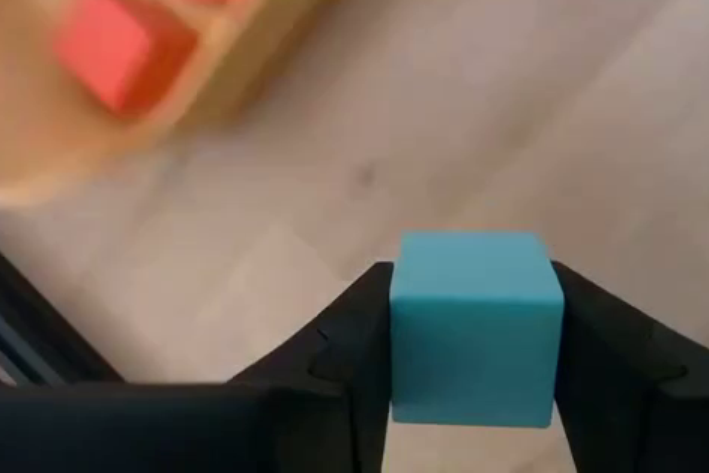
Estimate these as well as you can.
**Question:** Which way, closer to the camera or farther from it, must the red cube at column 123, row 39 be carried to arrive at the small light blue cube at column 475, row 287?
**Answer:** closer

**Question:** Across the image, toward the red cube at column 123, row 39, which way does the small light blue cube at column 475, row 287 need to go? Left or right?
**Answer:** left

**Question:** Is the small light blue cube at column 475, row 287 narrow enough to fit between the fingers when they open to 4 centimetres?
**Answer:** Yes

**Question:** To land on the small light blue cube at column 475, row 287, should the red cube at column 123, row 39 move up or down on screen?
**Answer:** down

